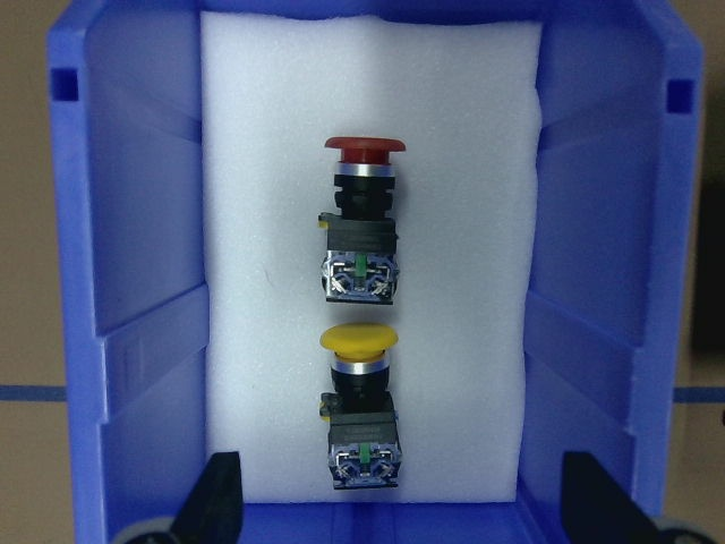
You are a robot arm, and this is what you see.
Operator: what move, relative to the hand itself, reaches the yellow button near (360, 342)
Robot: Left: 0.015 m, up: 0.014 m, forward: 0.095 m.
